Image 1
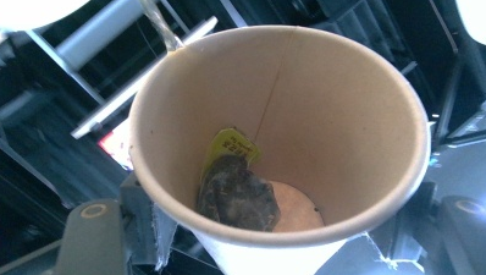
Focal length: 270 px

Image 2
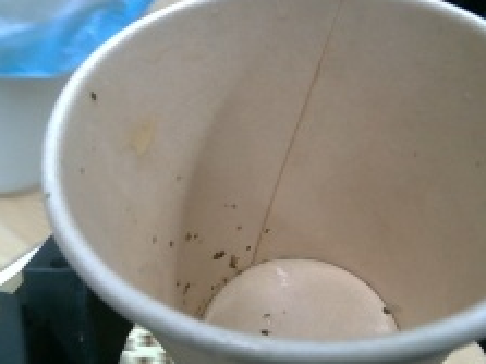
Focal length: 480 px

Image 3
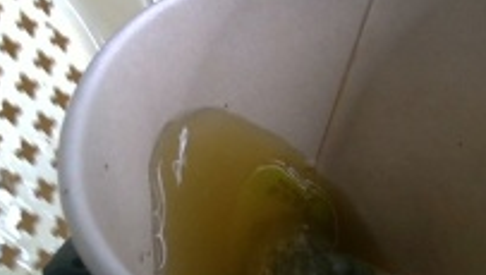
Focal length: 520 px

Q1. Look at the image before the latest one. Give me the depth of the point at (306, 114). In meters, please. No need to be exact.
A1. That's 0.1 m.

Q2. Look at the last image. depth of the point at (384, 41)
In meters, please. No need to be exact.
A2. Around 0.1 m.

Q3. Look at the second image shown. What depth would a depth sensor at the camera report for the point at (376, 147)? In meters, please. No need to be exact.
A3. Estimated at 0.1 m.

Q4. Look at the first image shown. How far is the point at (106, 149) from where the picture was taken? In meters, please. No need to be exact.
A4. Looks like 1.8 m.

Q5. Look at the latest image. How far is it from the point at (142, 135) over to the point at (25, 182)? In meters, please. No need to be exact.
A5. Somewhere around 0.2 m.

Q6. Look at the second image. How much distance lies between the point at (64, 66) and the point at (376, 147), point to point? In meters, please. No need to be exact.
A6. Around 0.2 m, point to point.

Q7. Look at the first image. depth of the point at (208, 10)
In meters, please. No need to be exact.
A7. Its depth is about 1.9 m.

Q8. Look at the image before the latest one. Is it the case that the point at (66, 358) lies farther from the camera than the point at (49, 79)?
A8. no

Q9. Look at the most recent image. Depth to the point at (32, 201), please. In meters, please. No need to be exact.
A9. Approximately 0.3 m.

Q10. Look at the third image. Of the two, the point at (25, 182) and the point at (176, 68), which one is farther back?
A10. That's the point at (25, 182).

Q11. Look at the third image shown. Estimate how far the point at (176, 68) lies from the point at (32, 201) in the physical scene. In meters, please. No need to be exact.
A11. Roughly 0.2 m.

